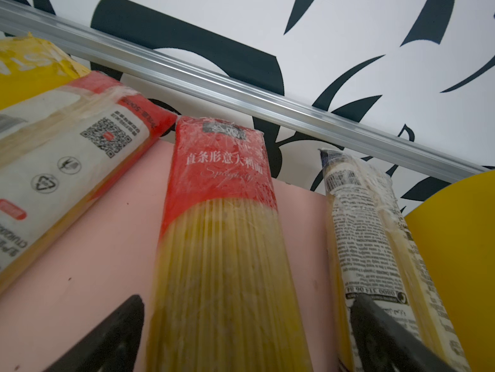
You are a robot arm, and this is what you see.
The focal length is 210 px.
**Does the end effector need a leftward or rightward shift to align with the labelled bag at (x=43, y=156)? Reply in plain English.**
To line up with the labelled bag at (x=43, y=156), the gripper must shift left.

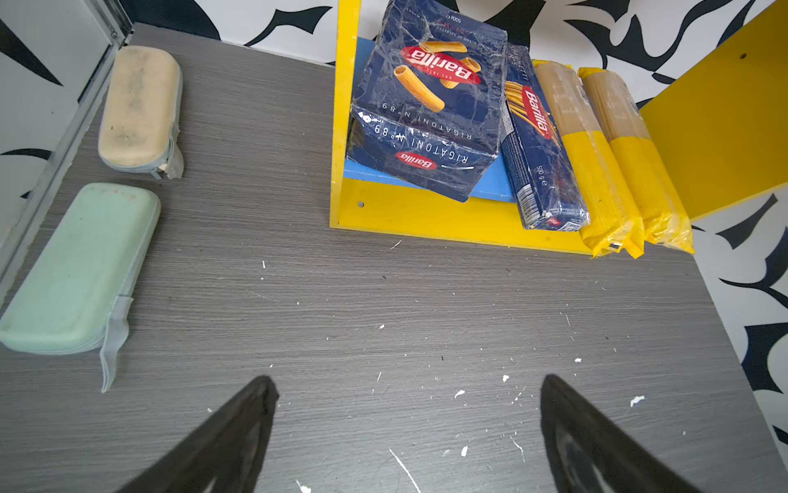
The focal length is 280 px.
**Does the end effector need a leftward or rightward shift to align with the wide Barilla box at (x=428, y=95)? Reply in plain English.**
To line up with the wide Barilla box at (x=428, y=95), the gripper must shift right.

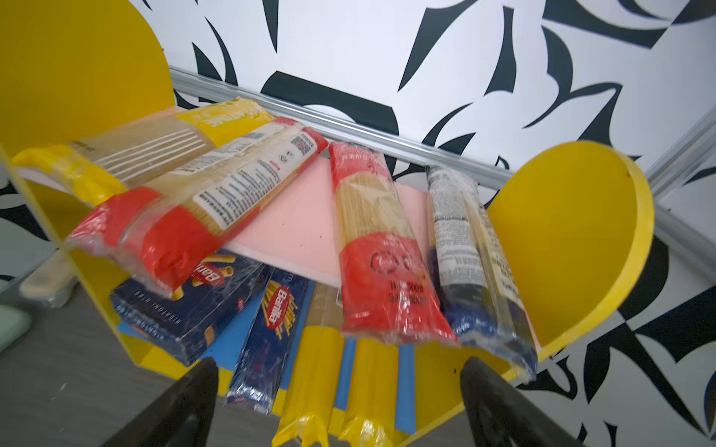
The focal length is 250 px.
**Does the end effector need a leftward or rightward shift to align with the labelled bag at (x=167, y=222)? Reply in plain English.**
To line up with the labelled bag at (x=167, y=222), the gripper must shift left.

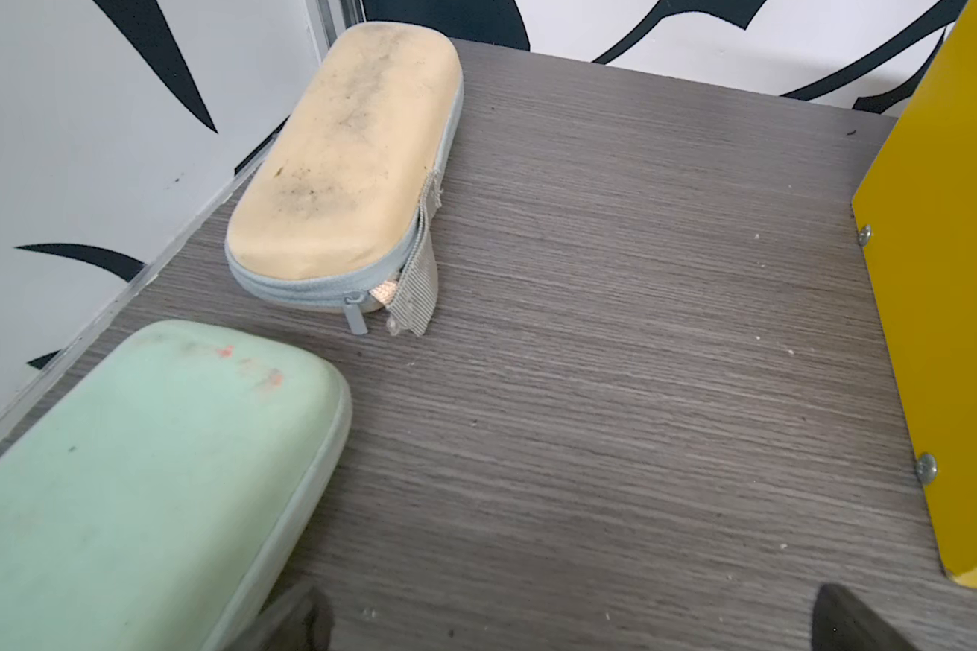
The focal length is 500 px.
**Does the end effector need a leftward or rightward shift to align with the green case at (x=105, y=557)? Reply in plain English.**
To line up with the green case at (x=105, y=557), the gripper must shift left.

